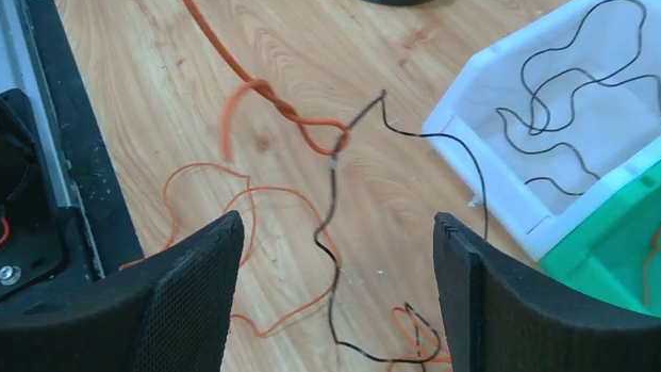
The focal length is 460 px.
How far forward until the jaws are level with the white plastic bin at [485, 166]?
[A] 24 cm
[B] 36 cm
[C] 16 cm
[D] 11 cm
[D]
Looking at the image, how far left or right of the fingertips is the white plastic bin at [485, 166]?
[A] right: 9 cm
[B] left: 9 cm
[A]
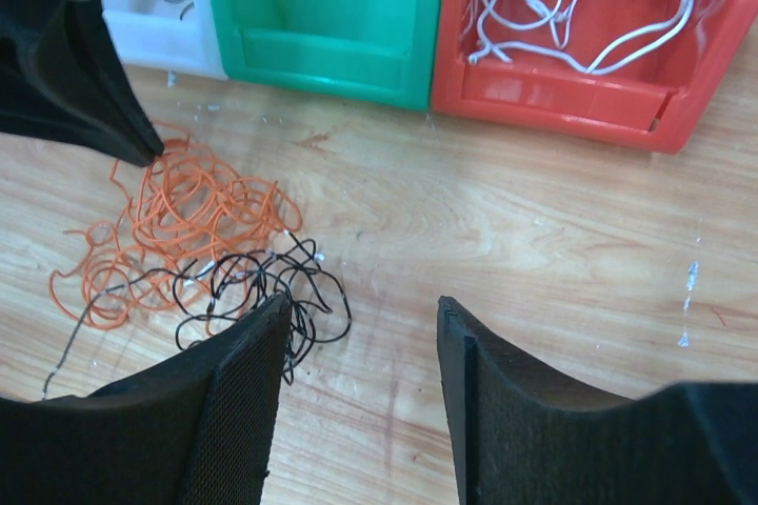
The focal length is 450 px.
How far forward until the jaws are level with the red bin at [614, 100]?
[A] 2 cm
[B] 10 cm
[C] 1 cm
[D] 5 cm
[B]
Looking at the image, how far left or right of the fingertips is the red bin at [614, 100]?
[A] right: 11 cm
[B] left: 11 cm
[A]
